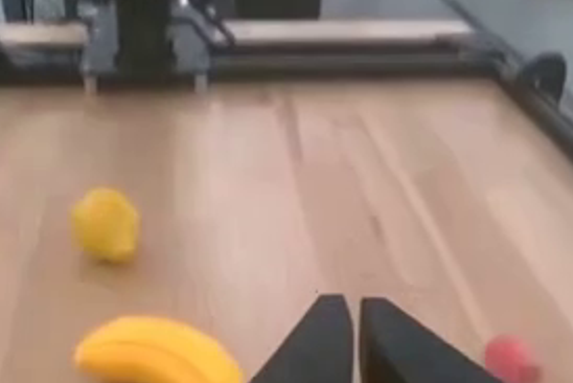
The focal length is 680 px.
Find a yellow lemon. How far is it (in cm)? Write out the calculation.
Location: (105, 216)
Edges: (105, 189), (105, 260)
Span in the image = 260 - 189 = 71 px
True span ≈ 4.6 cm
Depth = focal length · true span / span in the image = 680 · 4.6 / 71 = 44.1 cm
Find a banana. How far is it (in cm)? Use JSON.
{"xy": [143, 350], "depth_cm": 34.3}
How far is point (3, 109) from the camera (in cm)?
62.8
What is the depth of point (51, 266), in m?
0.439
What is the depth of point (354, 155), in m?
0.582
